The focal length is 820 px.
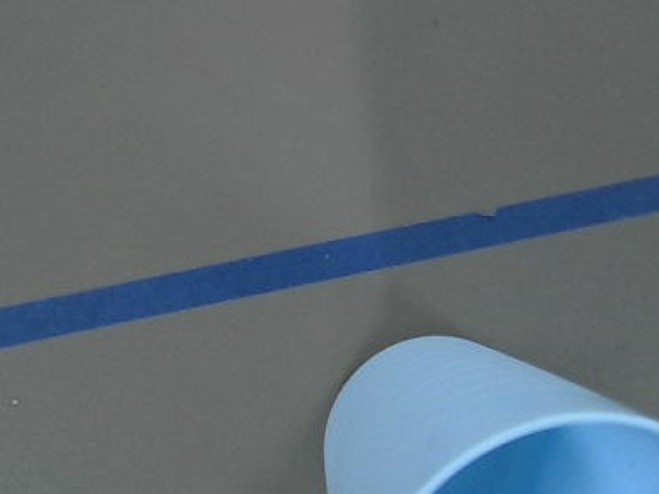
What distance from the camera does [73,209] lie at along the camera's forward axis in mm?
202

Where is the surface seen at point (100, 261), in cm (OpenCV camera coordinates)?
(-5.8, 0.4, 20.6)

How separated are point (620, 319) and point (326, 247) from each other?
86 millimetres

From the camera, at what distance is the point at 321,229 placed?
0.706ft

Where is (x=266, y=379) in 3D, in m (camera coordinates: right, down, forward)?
(-0.017, 0.035, 0.220)

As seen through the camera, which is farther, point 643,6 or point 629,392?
point 629,392

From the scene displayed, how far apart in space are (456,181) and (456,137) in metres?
0.012

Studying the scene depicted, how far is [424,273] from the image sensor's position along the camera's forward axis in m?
0.223

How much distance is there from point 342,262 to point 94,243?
6.4 cm

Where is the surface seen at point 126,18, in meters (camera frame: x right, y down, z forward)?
(-0.050, -0.056, 0.196)

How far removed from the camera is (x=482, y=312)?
228 millimetres

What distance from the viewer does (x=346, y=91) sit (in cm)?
21.0

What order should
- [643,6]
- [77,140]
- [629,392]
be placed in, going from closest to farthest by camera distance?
[77,140], [643,6], [629,392]

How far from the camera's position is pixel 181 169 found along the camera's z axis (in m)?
0.206

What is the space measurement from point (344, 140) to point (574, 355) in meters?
0.089

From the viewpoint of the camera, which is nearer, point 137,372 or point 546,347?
point 137,372

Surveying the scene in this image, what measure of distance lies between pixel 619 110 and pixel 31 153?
0.154 m

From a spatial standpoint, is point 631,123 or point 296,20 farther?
point 631,123

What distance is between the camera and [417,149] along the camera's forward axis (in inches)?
8.50

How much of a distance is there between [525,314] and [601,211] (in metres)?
0.035

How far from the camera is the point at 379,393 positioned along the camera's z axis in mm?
206

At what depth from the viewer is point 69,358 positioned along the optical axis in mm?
209

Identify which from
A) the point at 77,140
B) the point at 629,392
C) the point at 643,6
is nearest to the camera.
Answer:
the point at 77,140
